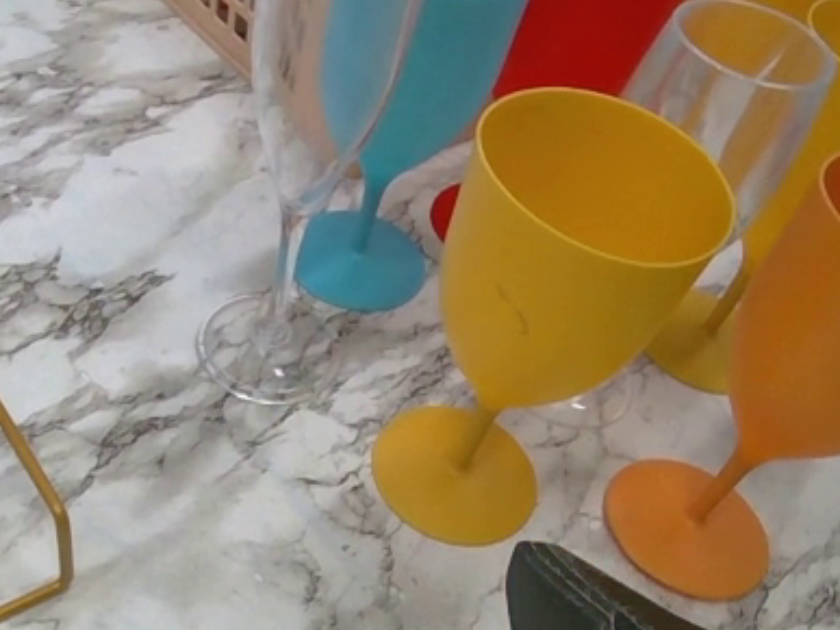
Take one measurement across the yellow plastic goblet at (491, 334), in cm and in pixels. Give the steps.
Physical size ~ 18.2 cm
Edges: (380, 493), (648, 114)
Size in pixels = sqrt((648 - 380)**2 + (493 - 114)**2) = 464 px
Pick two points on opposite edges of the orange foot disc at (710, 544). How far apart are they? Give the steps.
Physical size ~ 7.4 cm
Edges: (613, 482), (763, 578)
Size in pixels = sqrt((763 - 613)**2 + (578 - 482)**2) = 178 px
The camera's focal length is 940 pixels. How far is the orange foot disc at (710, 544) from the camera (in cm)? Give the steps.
Depth = focal length * physical size / size in pixels = 940 * 7.4 / 178 = 39.1 cm
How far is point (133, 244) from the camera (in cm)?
47.9
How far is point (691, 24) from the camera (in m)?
0.333
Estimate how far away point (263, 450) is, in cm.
41.3
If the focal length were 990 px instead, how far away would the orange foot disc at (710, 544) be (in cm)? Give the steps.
Depth = focal length * physical size / size in pixels = 990 * 7.4 / 178 = 41.2 cm
